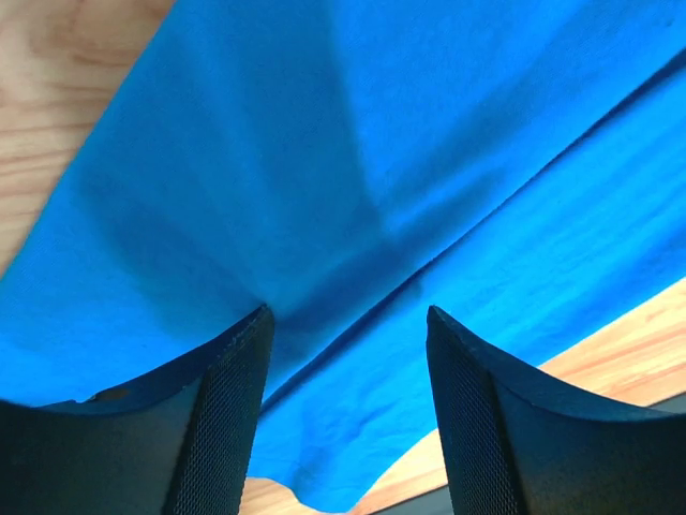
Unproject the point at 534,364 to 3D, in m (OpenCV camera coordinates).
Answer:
(0.099, 0.056, 0.225)

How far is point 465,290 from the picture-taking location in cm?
16.9

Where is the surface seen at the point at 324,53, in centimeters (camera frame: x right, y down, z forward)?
(-0.6, -4.8, 9.6)

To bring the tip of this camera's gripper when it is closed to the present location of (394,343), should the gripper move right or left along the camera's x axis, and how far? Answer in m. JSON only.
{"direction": "right", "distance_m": 0.020}

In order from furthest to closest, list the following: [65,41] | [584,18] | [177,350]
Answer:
1. [177,350]
2. [584,18]
3. [65,41]

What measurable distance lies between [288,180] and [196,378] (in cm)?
5.8

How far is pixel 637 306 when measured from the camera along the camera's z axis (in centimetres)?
21.0

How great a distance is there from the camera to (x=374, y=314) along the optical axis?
166 mm

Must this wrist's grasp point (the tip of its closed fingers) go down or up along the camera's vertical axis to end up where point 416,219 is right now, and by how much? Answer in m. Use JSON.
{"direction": "up", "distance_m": 0.034}

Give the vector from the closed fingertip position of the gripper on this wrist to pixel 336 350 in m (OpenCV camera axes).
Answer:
(-0.005, 0.017, 0.026)

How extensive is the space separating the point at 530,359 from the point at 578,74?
151 mm

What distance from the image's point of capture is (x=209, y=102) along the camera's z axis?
0.317 feet

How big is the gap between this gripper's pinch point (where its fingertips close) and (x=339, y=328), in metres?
0.02

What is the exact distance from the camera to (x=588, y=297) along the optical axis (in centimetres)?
20.0

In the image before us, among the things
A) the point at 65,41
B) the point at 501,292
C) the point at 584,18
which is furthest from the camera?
the point at 501,292

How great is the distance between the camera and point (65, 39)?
0.08m

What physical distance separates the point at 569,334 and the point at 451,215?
0.398 ft

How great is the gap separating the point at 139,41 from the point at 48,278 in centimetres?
7.3

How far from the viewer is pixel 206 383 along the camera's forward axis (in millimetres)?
83

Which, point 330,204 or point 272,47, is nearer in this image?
point 272,47

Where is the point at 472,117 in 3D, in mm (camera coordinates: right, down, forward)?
(34, -40, 118)

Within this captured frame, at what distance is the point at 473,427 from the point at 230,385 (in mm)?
56

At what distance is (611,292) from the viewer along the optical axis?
0.20 meters

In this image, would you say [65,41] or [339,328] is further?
[339,328]

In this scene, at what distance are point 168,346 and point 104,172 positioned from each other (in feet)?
0.23

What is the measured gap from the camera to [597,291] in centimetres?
19.8

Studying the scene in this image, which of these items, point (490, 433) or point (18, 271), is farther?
point (18, 271)
